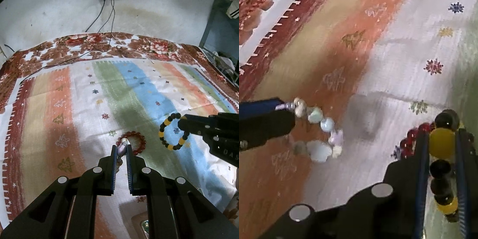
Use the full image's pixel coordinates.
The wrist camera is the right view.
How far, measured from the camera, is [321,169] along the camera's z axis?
303 mm

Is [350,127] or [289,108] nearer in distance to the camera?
[289,108]

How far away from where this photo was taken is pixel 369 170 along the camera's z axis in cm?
28.4

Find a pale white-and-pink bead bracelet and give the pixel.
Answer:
(318, 137)

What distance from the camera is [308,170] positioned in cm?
30.8

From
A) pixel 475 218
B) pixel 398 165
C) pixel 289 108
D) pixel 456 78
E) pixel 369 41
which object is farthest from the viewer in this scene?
pixel 369 41

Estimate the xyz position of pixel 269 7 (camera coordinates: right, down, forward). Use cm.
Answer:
(-21.9, -23.6, 55.0)

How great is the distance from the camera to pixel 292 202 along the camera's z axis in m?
0.293

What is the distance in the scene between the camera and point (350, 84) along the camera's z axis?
13.86 inches

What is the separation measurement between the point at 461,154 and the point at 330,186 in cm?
21.4

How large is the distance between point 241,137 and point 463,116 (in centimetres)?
22.1

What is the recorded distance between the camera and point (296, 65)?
1.352 feet

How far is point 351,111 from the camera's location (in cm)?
32.9

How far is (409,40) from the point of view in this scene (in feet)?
1.150

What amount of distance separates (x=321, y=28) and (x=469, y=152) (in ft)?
1.289

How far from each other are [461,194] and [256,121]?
0.122m

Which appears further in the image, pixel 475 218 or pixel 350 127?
pixel 350 127

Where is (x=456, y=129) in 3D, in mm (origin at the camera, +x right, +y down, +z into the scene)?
(46, 5, 120)
